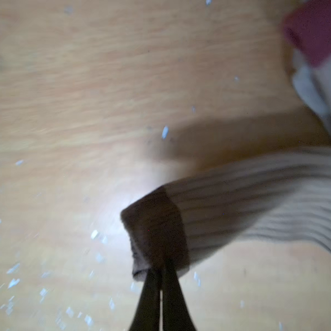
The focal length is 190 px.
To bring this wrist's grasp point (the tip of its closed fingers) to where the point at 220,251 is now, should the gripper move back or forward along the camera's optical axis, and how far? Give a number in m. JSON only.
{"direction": "forward", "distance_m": 0.055}

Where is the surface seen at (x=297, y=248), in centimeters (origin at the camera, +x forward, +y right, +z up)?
(14.0, 9.4, -5.6)

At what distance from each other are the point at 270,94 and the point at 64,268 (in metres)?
0.231

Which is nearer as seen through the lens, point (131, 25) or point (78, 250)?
point (131, 25)

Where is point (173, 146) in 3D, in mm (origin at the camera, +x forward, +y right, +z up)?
(133, 5, 13)

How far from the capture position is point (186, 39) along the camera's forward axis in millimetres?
113

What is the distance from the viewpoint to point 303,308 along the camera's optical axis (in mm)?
153

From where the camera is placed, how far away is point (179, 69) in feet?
0.387

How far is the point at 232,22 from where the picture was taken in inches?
4.21

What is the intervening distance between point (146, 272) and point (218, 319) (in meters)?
0.129

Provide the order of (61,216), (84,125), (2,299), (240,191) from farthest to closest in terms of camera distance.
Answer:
(2,299), (61,216), (84,125), (240,191)

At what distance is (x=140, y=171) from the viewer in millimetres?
143

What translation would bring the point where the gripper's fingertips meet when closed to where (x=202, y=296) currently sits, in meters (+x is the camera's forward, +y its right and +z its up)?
(0.071, 0.038, -0.058)

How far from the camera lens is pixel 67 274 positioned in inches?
7.48

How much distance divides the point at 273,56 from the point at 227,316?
19.3cm

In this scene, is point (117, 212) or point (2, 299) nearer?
point (117, 212)

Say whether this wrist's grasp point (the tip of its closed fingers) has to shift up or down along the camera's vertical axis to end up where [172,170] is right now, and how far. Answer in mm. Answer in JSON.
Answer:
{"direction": "up", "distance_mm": 47}

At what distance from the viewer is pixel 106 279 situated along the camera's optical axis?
0.182 m

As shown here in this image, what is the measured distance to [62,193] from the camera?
16.1 cm

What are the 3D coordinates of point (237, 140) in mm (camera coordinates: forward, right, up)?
(125, 47, 15)

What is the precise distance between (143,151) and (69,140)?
6.3cm

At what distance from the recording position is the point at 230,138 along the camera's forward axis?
12.5 centimetres

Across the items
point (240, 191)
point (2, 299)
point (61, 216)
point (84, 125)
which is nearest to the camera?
point (240, 191)

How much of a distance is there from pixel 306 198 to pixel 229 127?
59 mm

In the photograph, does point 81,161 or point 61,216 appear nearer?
point 81,161

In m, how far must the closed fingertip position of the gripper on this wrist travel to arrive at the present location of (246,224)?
0.059
